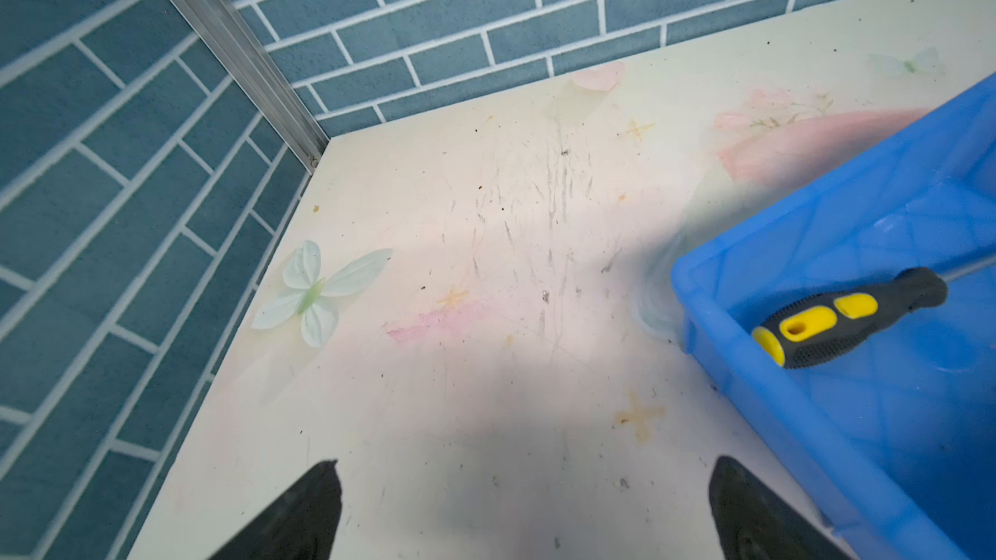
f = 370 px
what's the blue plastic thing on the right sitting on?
It's sitting on the white printed tabletop.
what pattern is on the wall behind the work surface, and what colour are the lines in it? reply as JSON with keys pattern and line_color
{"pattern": "brick-style tile", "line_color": "white"}
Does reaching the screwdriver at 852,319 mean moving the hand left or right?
right
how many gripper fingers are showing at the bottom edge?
Two gripper fingers are showing.
